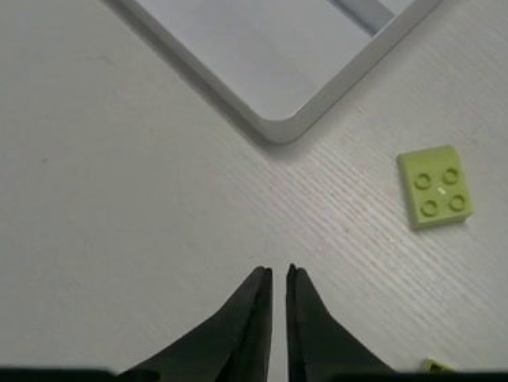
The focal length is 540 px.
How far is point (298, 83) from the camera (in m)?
0.340
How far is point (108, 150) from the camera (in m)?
0.340
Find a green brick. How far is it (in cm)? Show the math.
Pixel: (437, 187)
Edge pixels: (427, 149), (443, 224)
Size in the image = √((443 - 427)² + (224 - 149)²) = 77 px
Physical size ≈ 4.6 cm
Distance from the camera = focal length × physical size / size in the image = 540 × 4.6 / 77 = 32.3 cm
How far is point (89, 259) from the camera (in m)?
0.325
